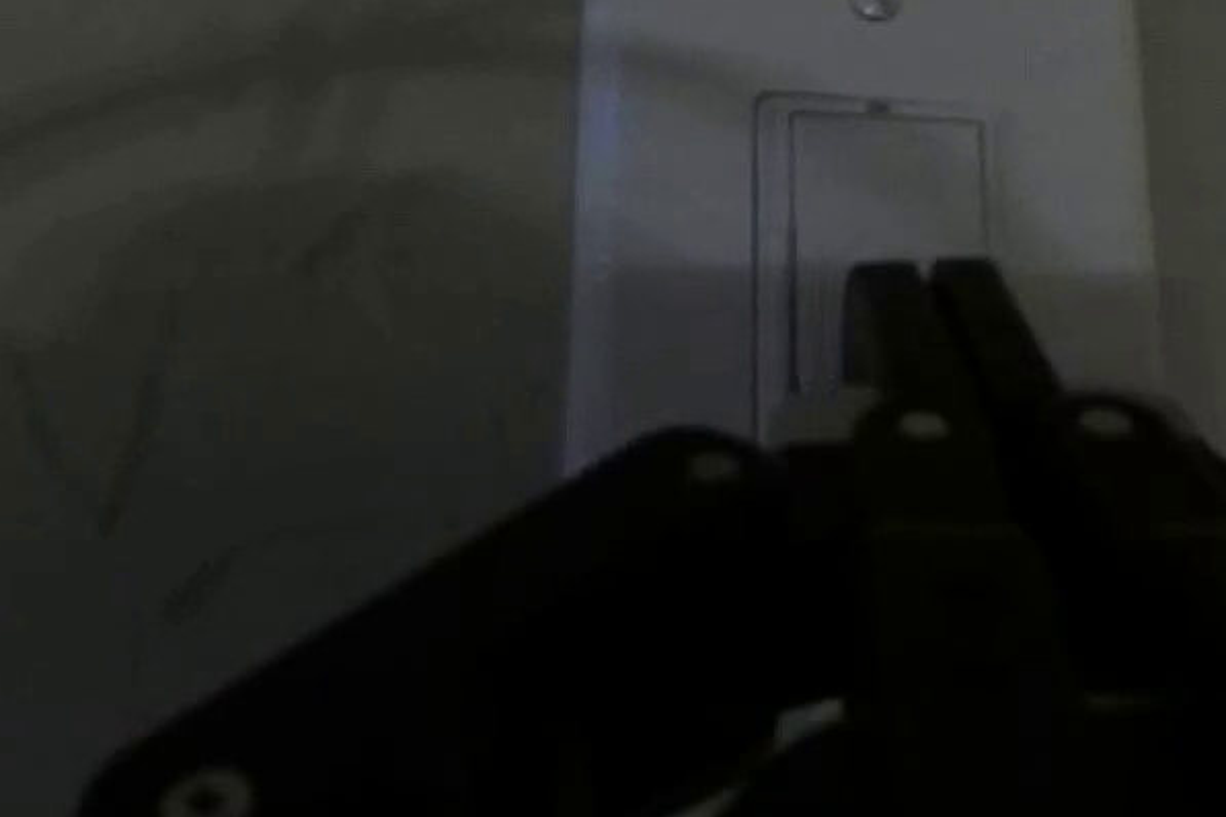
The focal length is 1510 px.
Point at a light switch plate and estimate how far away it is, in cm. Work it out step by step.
Location: (771, 25)
Edges: (577, 184), (1147, 207)
Apparent size = √((1147 - 577)² + (207 - 184)²) = 570 px
Physical size ≈ 8.1 cm
Depth = focal length · physical size / apparent size = 1510 · 8.1 / 570 = 21.5 cm
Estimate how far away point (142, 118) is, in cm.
19.5
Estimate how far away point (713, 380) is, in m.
0.196
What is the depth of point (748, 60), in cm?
20.9
